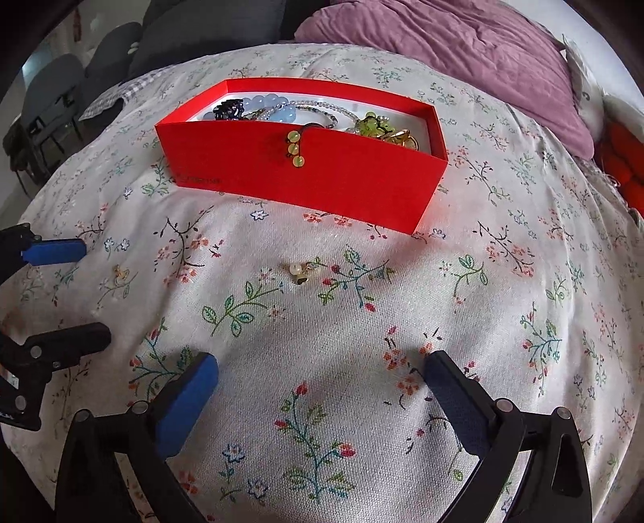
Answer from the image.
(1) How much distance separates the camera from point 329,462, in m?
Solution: 0.079 m
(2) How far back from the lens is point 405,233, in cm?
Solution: 14.3 cm
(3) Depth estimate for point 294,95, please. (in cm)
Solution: 15.4 cm
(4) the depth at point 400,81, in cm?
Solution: 24.0 cm
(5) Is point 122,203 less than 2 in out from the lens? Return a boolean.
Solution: false
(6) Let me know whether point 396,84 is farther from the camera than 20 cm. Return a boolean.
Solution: true
